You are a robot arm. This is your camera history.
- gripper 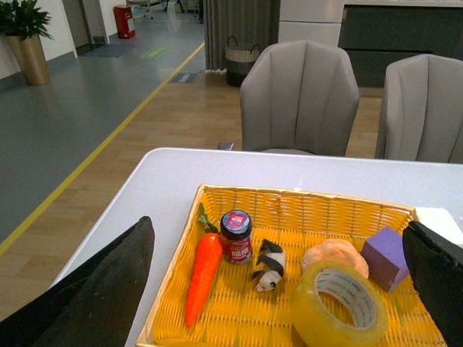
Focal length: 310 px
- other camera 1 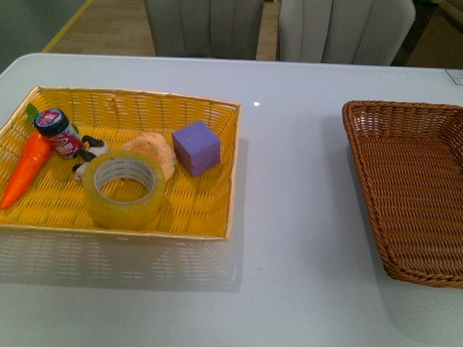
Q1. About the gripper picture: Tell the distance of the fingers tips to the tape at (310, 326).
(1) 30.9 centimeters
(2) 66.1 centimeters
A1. (1)

